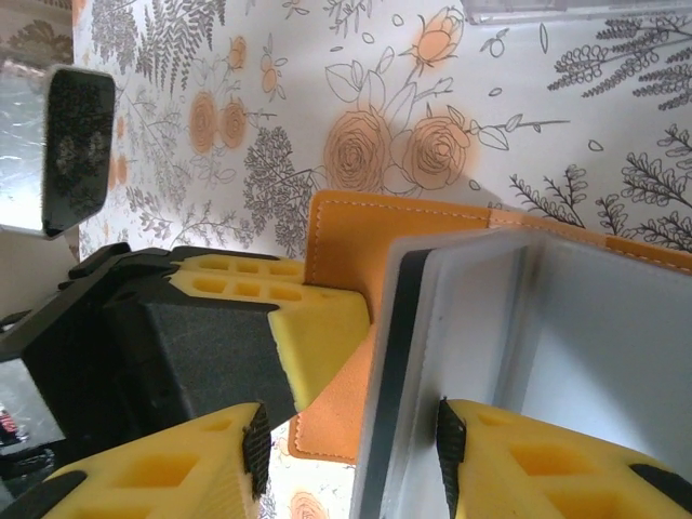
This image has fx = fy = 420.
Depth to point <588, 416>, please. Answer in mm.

about 111 millimeters

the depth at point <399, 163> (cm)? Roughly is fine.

about 16 centimeters

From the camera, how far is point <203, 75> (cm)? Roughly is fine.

about 27 centimeters

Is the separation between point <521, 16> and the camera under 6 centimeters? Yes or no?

no

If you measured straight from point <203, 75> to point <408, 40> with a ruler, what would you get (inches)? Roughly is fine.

about 7 inches

